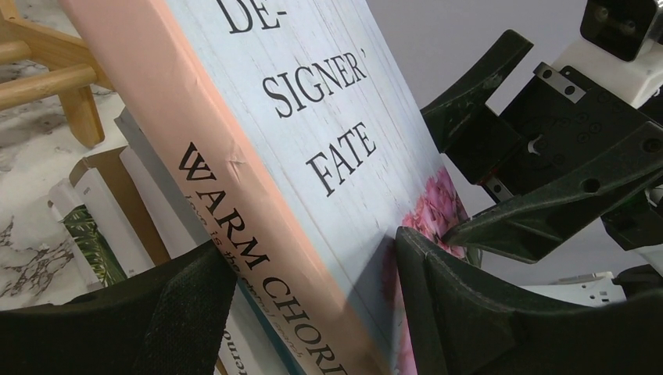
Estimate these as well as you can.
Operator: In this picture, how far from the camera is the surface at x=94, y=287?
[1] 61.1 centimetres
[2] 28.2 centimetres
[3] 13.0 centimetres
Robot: [2]
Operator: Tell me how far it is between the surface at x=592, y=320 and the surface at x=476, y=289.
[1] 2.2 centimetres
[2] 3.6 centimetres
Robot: [2]
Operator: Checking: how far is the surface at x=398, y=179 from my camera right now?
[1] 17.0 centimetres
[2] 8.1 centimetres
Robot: [1]
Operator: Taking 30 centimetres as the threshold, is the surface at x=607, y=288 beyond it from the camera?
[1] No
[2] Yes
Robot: [2]
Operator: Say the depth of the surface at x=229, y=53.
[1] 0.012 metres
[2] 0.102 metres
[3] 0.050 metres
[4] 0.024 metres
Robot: [2]
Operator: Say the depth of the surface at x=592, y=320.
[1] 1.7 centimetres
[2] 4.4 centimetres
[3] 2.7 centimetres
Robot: [2]
